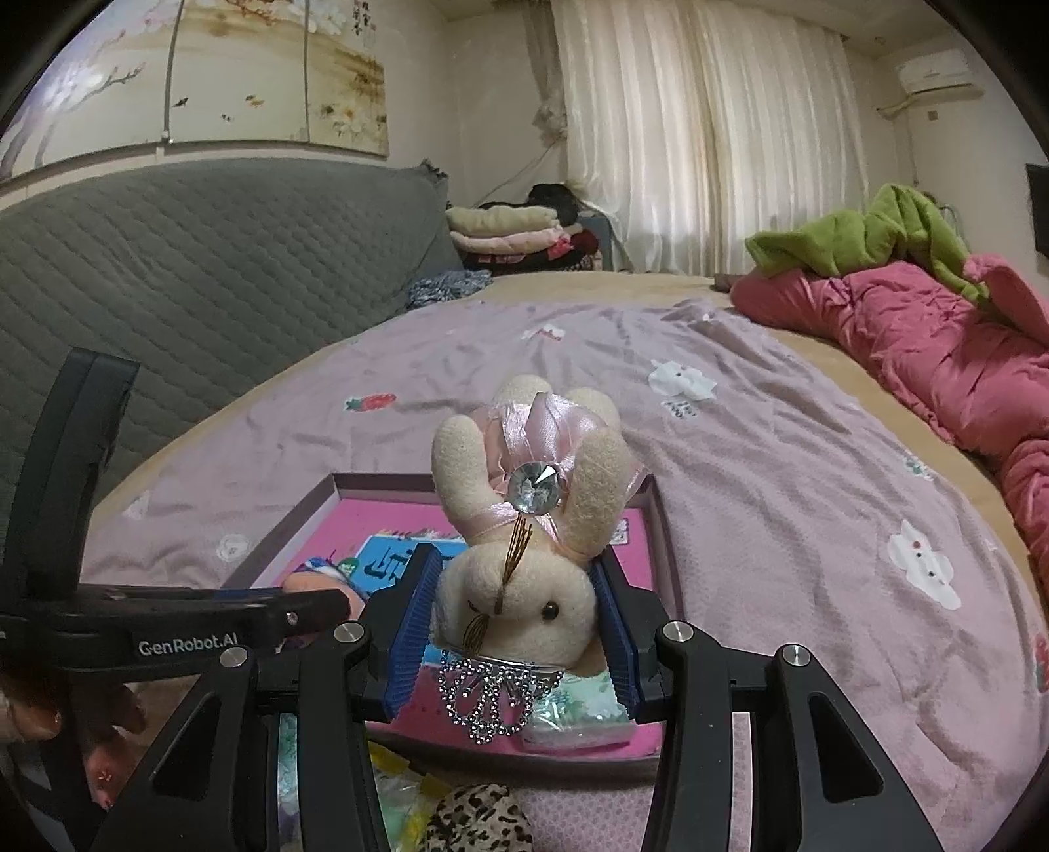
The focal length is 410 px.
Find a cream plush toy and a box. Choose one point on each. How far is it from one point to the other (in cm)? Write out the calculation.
Cream plush toy: pixel (515, 596), depth ≈ 8.8 cm
Box: pixel (362, 522), depth ≈ 34.2 cm
Offset in the image plane ≈ 14.3 cm
Depth offset = 34.2 - 8.8 = 25.4 cm
Straight-line distance = √(offset in the image plane² + depth offset²) = √(14.3² + 25.4²) = 29.1 cm
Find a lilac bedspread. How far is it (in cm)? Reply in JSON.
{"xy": [810, 531], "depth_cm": 25.3}
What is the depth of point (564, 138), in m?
2.08
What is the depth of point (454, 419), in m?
0.13
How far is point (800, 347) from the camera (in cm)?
65.9
